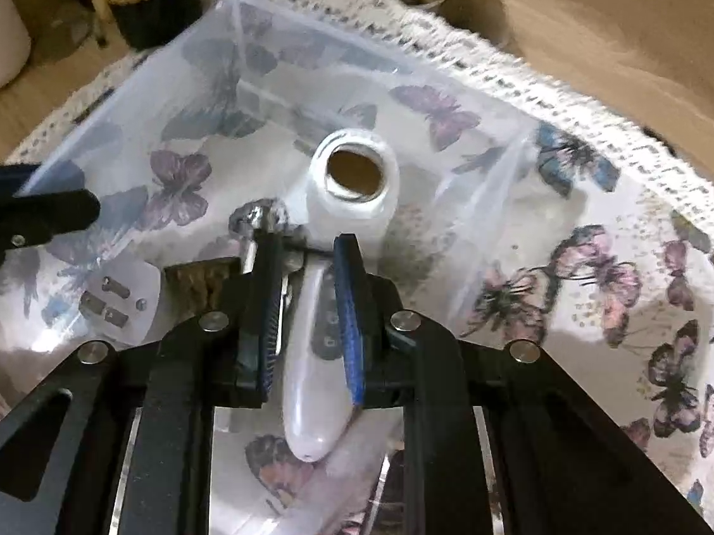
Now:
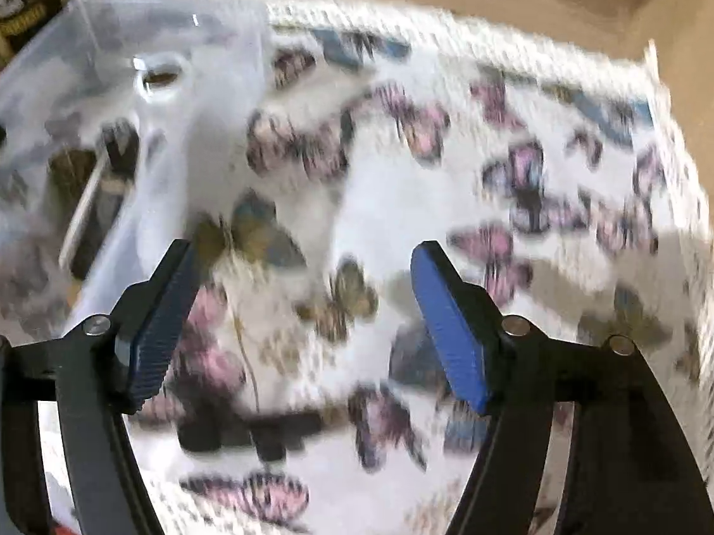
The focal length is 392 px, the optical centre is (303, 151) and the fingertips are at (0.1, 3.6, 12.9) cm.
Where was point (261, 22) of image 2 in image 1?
[523, 143]
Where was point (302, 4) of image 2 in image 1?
[520, 84]
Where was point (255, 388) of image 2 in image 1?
out of view
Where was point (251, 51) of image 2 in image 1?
[503, 177]
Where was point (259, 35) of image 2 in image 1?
[517, 157]
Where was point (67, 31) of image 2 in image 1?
[206, 37]
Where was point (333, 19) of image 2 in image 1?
[553, 117]
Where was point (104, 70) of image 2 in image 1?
[247, 95]
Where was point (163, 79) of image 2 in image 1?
[351, 169]
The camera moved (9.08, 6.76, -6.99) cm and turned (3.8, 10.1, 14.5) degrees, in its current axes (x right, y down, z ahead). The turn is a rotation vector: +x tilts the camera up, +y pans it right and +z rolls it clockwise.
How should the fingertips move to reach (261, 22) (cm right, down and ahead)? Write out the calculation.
Match in image 1: (523, 143)
Lens distortion: too large to triangulate
Depth ≈ 23.3 cm
Right of the camera ≈ -2.7 cm
Down from the camera ≈ -8.1 cm
From the fingertips = (right, down, depth) - fingertips = (-2.7, -8.1, 23.3) - (0.1, 3.6, 12.9) = (-2.8, -11.7, 10.4) cm
If I closed now, would that point be between the fingertips? no
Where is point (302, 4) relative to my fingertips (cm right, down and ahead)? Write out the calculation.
Match in image 1: (520, 84)
Lens distortion: too large to triangulate
Depth ≈ 32.8 cm
Right of the camera ≈ -0.1 cm
Down from the camera ≈ -13.0 cm
From the fingertips = (right, down, depth) - fingertips = (-0.1, -13.0, 32.8) - (0.1, 3.6, 12.9) = (-0.2, -16.6, 19.9) cm
If I closed now, would that point be between the fingertips? no
